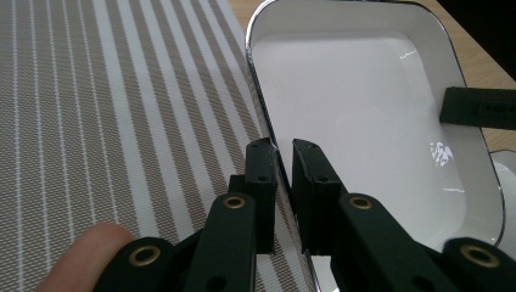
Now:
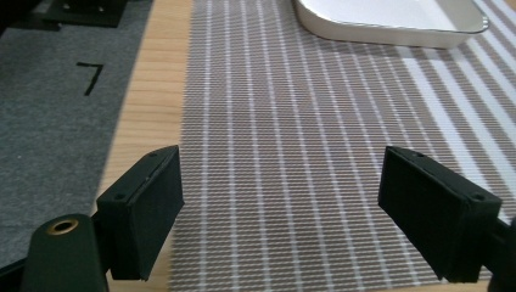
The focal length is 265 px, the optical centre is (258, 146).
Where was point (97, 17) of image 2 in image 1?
out of view
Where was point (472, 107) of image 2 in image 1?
[188, 213]
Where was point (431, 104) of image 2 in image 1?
[144, 223]
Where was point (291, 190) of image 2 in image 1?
out of view
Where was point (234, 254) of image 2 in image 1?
out of view
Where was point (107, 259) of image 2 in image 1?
on the gripper
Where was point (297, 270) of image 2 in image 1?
out of view
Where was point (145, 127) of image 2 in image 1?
out of view
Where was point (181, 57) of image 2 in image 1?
out of view
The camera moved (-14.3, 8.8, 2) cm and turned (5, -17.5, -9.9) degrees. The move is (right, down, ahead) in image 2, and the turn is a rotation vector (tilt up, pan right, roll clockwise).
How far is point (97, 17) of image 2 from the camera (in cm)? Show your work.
Match in image 1: out of view, so can't triangulate
Depth by eye ≈ 116.7 cm
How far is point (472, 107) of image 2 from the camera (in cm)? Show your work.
Match in image 1: (188, 213)
Lens distortion: small
Corrected for the turn = (188, 213) rotated by (-5, 17.5, 9.9) degrees = (257, 229)
Disparity in x = 257 - 472 = -215 px
Pixels from centre = 257 - 258 = -1 px
Depth = (focal length * move right - pixels from centre * move ahead) / disparity = (265 * (-14.3) - (-1) * 2) / (-215) = (-3789.5 - (-2)) / (-215) = -3787.5 / (-215) = 17.6 cm
